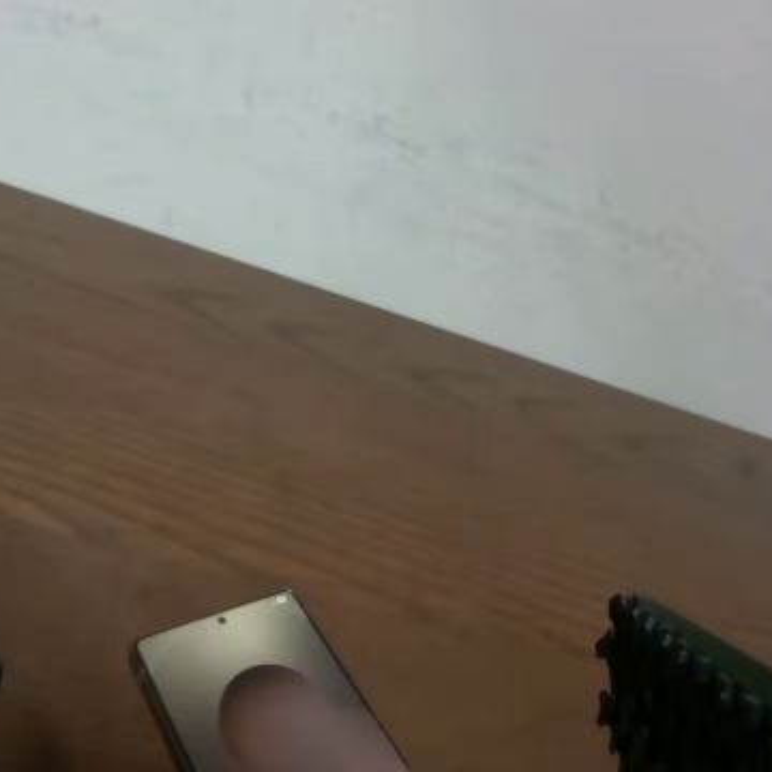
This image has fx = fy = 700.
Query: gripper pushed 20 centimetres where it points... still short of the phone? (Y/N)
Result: N
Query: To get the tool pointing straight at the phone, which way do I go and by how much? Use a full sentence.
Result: To center the phone on the tool axis, the gripper moves 2.2 centimetres to the left and 14.7 centimetres down.
